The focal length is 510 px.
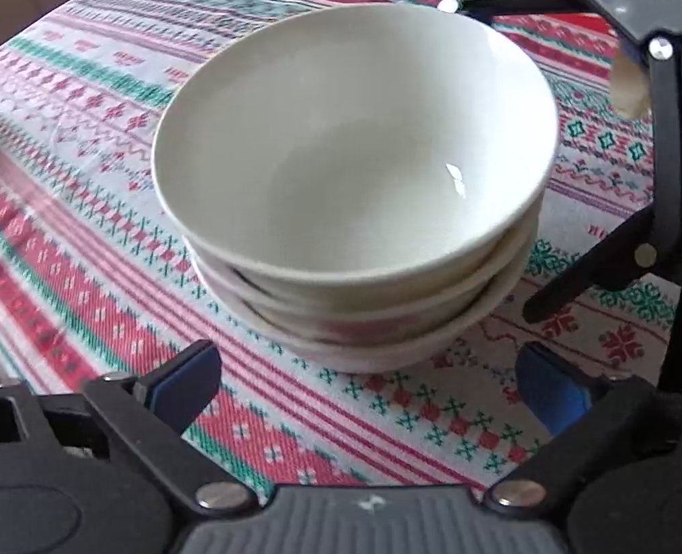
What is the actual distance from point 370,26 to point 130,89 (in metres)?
0.216

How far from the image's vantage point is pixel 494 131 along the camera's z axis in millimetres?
148

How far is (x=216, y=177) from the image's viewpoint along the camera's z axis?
0.475 feet

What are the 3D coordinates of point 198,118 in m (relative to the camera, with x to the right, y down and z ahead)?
(-0.044, -0.047, 0.143)

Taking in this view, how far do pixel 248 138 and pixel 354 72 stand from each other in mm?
44

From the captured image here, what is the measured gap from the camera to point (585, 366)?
0.555 ft

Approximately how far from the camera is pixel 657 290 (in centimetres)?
18.0

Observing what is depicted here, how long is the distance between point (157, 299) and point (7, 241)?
115 millimetres

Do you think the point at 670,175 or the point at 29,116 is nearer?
the point at 670,175

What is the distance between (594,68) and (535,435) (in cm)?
23.5

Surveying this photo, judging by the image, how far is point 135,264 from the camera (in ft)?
0.714

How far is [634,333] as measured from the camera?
172 millimetres

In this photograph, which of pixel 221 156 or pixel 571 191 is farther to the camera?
pixel 571 191

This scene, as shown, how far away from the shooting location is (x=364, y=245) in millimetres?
156

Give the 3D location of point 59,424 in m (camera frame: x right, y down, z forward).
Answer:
(-0.056, 0.030, 0.086)

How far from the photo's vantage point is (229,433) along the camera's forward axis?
172mm

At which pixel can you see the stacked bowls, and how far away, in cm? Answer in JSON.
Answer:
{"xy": [357, 152], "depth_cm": 17.1}

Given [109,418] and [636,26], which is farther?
[636,26]
